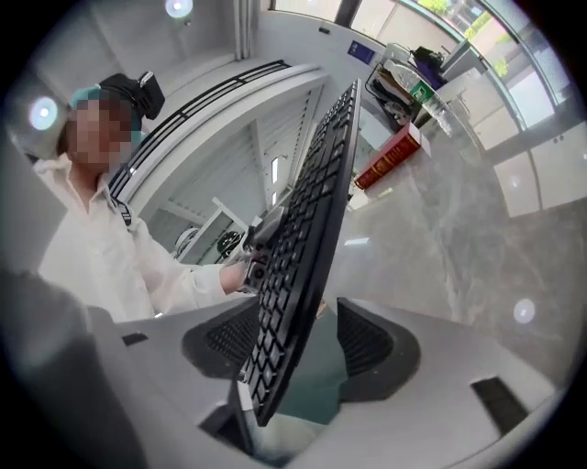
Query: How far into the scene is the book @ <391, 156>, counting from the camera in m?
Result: approximately 0.34 metres
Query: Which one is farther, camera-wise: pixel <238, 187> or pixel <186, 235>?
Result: pixel <238, 187>
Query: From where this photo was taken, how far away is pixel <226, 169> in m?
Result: approximately 2.55 metres
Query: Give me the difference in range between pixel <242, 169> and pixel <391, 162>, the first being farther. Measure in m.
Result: approximately 2.70 metres
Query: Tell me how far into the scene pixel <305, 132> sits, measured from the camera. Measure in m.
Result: approximately 3.76 metres
